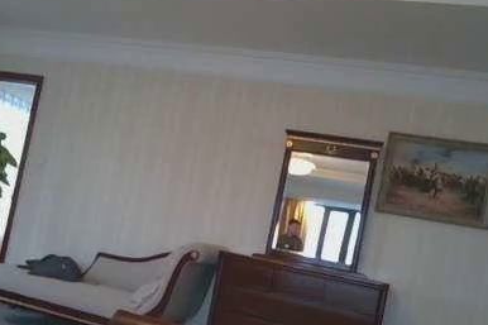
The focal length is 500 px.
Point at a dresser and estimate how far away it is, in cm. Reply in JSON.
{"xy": [328, 309], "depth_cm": 317.8}
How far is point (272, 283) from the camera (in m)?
3.278
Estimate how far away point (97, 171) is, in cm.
413.2
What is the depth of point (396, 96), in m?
3.608
